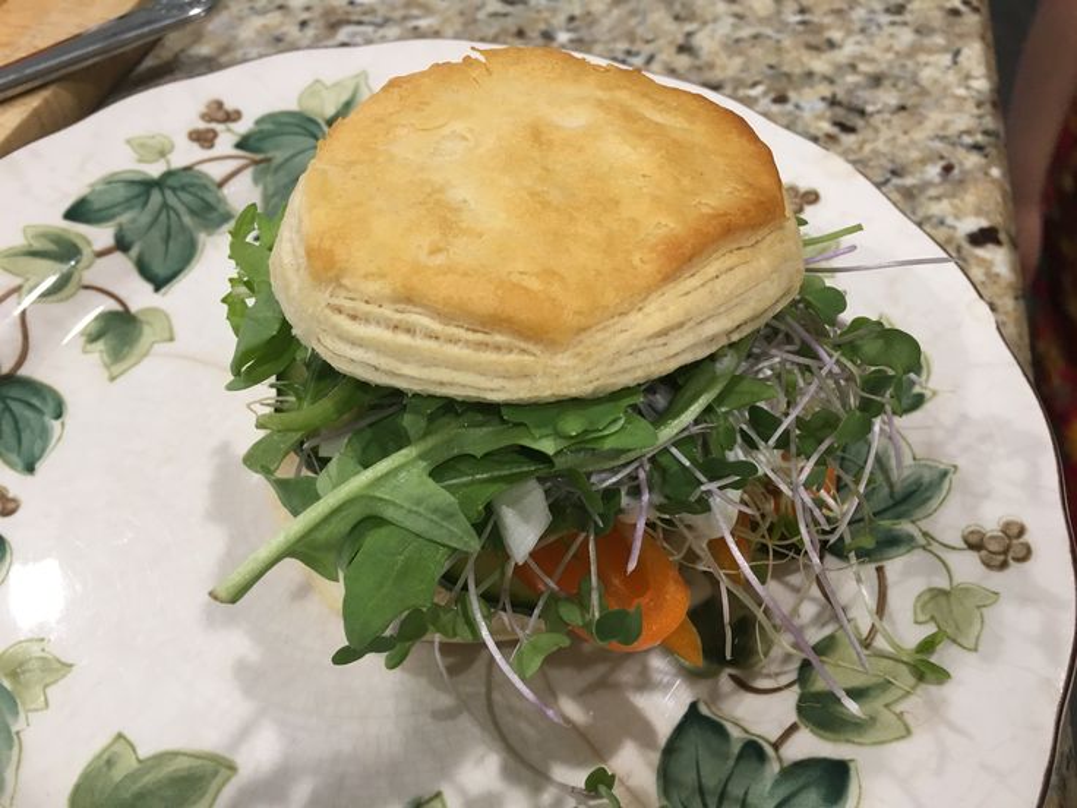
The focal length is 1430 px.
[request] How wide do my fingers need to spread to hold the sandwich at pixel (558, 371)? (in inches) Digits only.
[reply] 3.9
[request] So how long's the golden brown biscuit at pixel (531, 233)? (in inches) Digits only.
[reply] 3.0
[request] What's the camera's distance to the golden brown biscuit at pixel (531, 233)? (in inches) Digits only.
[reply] 8.3
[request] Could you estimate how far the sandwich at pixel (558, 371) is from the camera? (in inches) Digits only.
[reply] 8.1
